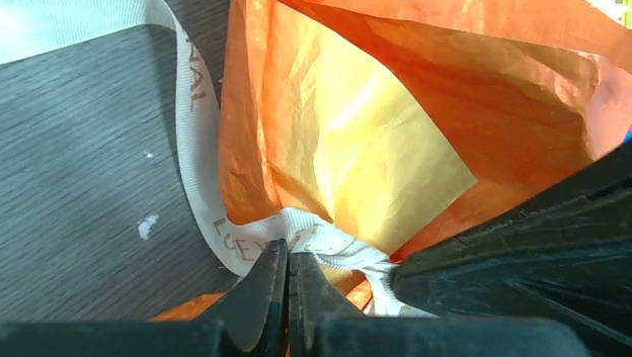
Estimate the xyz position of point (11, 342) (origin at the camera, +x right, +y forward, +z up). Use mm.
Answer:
(-23, 31, -13)

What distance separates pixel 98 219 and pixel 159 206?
2.3 centimetres

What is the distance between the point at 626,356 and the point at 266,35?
13.9 centimetres

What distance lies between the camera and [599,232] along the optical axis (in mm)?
108

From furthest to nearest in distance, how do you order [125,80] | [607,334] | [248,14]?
[125,80] → [248,14] → [607,334]

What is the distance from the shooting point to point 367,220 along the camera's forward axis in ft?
0.481

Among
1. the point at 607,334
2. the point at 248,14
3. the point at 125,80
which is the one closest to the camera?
the point at 607,334

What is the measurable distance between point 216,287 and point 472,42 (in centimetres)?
13.6

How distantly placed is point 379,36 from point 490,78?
0.042m

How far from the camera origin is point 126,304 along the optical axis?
0.158m

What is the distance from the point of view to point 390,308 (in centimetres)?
15.0

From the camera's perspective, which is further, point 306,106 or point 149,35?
point 149,35

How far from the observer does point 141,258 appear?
163mm

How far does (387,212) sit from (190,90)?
92 millimetres

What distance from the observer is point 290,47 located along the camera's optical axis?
13.8 centimetres

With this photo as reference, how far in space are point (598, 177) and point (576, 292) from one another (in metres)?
0.032

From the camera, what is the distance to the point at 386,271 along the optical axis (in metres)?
0.147

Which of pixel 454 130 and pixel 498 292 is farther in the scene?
pixel 454 130

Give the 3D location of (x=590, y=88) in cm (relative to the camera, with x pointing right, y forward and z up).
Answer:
(9.3, 15.5, 3.0)

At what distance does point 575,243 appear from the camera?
11.0 cm

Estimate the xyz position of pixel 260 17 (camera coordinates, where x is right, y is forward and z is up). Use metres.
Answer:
(-0.018, 0.139, 0.051)

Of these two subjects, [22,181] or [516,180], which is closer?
[22,181]

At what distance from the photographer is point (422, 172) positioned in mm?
151
